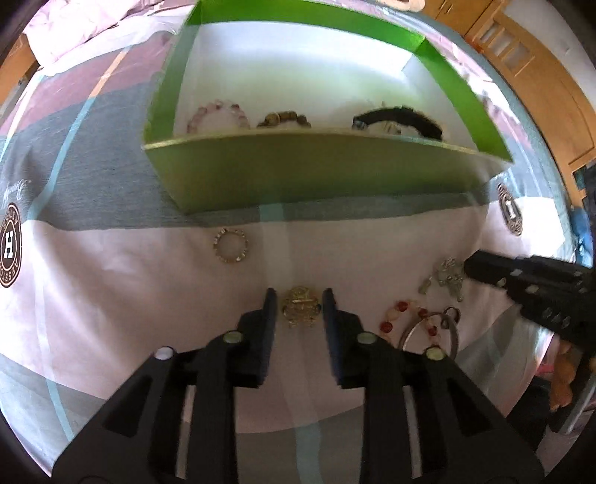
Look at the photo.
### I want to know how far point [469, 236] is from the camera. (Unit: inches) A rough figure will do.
about 7 inches

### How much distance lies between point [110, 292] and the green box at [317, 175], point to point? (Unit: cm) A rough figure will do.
about 15 centimeters

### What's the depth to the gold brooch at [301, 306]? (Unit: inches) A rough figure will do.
about 5 inches

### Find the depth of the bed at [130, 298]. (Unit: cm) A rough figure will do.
about 11 centimeters

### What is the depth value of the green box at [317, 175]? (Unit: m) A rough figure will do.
about 0.12 meters

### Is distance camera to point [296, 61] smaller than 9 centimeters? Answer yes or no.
no

